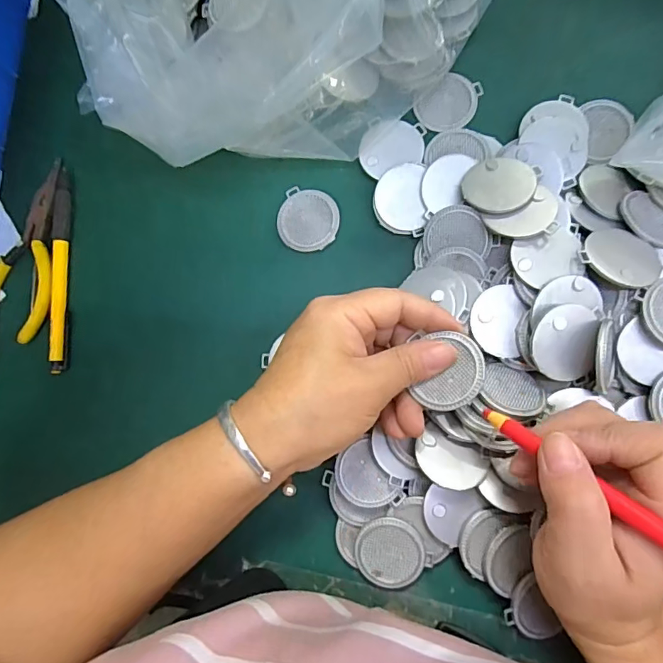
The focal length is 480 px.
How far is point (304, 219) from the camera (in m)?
0.312
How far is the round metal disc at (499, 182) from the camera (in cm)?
28.4
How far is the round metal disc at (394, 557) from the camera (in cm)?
27.6
